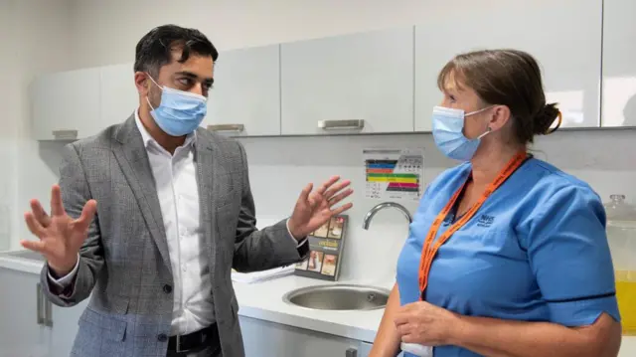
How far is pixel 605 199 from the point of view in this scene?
2.07 m

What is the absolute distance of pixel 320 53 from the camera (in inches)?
89.9

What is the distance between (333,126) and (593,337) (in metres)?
1.38

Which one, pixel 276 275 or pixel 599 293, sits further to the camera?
pixel 276 275

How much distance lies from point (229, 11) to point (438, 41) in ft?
4.81

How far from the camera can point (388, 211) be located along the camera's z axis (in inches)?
101

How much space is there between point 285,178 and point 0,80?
1.94m

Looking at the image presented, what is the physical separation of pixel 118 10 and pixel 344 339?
8.79 ft

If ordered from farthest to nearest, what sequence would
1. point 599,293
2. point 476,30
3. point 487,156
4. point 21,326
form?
point 21,326 → point 476,30 → point 487,156 → point 599,293

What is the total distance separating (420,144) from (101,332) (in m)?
1.55

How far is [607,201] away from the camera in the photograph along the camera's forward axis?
2.06m

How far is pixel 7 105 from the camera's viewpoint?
341 cm

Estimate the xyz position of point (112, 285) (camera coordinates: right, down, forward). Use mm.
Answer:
(-534, 280, 1426)

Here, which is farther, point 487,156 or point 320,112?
point 320,112

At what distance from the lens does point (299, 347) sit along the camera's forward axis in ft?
6.66

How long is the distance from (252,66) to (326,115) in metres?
0.46

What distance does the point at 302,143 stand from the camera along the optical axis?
9.16ft

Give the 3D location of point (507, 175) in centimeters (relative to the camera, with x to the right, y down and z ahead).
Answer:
(43, -1, 123)

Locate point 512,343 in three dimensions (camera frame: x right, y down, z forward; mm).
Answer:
(392, 333, 1104)

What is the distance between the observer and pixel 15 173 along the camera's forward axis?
138 inches

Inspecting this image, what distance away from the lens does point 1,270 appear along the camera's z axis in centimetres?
315

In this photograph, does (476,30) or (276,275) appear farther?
(276,275)

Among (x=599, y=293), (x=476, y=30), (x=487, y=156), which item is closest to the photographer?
(x=599, y=293)
